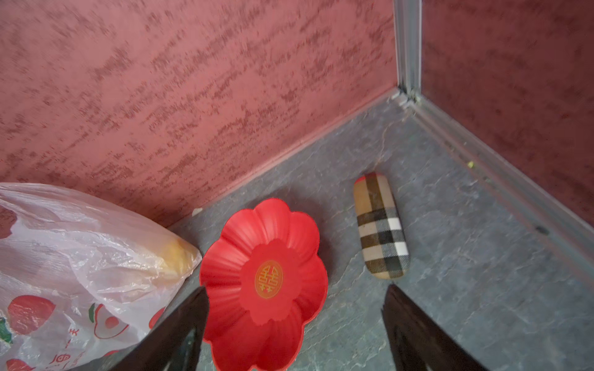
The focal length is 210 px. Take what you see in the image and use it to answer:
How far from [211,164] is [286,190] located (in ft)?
0.634

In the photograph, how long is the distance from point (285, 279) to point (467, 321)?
0.849 feet

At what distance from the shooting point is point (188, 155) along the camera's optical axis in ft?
1.543

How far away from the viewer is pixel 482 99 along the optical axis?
12.75 inches

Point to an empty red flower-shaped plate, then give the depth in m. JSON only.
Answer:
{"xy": [267, 244], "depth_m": 0.431}

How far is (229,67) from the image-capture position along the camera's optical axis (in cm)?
36.7

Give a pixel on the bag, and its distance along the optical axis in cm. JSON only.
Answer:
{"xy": [80, 257], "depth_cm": 38.0}

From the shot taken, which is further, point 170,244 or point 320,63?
point 170,244

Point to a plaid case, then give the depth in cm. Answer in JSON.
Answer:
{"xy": [380, 225], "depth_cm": 31.0}

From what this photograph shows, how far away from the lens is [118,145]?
412mm

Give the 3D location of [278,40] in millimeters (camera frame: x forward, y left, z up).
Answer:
(359, 24, 228)

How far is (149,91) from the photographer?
359mm

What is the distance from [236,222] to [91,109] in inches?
12.16

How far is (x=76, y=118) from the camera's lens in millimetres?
357

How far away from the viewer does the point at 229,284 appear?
410 millimetres

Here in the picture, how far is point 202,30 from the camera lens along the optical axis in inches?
12.63

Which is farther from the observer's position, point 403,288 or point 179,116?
point 179,116

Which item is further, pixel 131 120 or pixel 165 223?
pixel 165 223

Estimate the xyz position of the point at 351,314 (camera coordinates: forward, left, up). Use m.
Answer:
(0.306, -0.086, -0.181)

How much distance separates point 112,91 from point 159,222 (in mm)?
376
